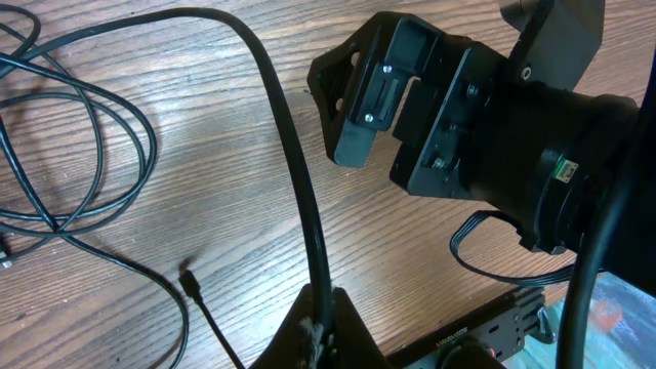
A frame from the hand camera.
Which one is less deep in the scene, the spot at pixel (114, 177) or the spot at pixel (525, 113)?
the spot at pixel (525, 113)
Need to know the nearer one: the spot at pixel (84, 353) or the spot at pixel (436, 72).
the spot at pixel (436, 72)
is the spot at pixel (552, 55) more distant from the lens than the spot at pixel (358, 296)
no
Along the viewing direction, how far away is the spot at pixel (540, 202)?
approx. 0.122 m
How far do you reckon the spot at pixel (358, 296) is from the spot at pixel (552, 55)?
approx. 0.289 m
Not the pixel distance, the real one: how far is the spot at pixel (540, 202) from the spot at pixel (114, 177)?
approx. 0.284 m
